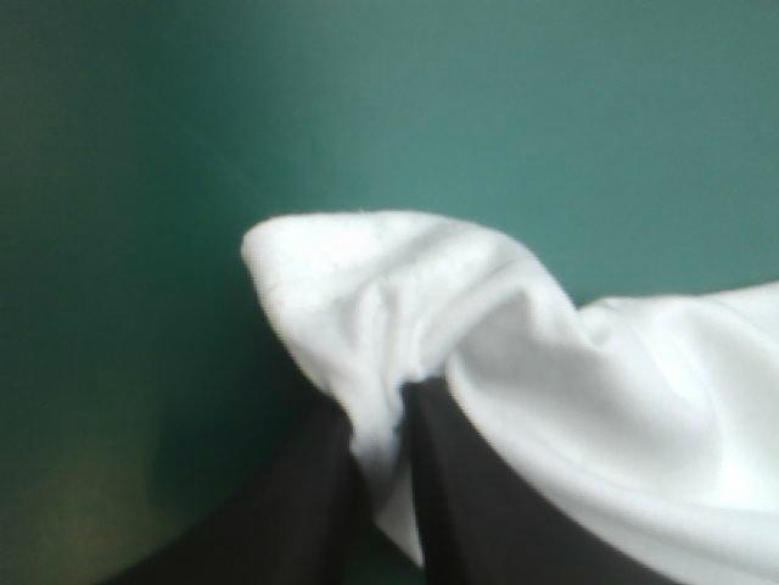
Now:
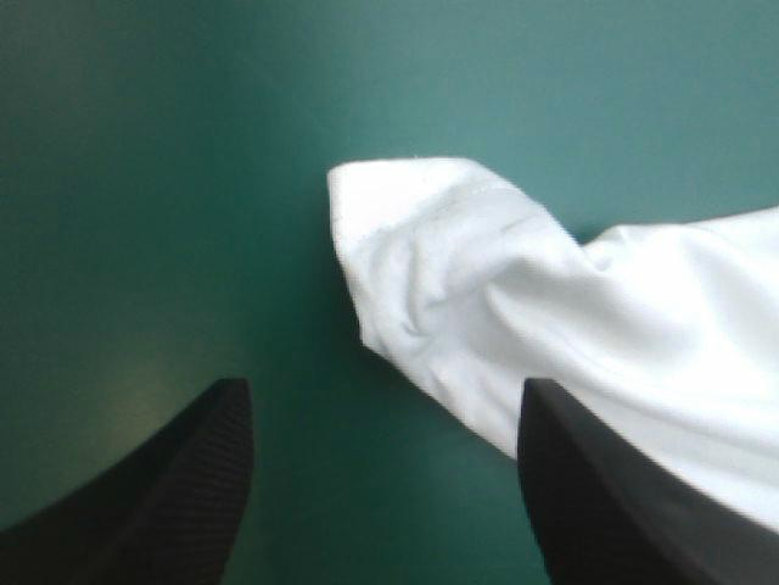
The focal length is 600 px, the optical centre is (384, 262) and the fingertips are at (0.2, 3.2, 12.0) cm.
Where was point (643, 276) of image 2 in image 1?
[644, 359]
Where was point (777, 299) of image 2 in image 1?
out of view
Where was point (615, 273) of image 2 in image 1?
[613, 350]
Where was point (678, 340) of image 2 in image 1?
[690, 443]
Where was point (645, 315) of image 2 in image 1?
[649, 406]
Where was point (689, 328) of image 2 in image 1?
[703, 426]
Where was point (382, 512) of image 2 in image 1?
out of view
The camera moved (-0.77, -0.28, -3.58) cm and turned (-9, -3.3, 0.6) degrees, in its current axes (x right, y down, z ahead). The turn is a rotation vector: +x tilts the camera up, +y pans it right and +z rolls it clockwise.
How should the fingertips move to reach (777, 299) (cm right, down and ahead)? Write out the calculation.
Same point in image 1: out of view, so can't triangulate
Depth ≈ 17.5 cm
Right of the camera ≈ 11.3 cm
Down from the camera ≈ 1.1 cm
From the fingertips = (right, down, depth) - fingertips = (11.3, 1.1, 17.5) - (0.2, 3.2, 12.0) = (11.1, -2.1, 5.5) cm
Between the fingers? no
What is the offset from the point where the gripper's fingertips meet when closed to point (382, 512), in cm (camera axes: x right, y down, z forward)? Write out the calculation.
Same point in image 1: out of view, so can't triangulate
Depth ≈ 18.4 cm
Right of the camera = (x - centre x) * depth / focal length = (382 - 384) * 18.4 / 600 = -0.1 cm
Down from the camera = (y - centre y) * depth / focal length = (512 - 262) * 18.4 / 600 = 7.7 cm
From the fingertips = (right, down, depth) - fingertips = (-0.1, 7.7, 18.4) - (0.2, 3.2, 12.0) = (-0.3, 4.5, 6.4) cm
Between the fingers? no
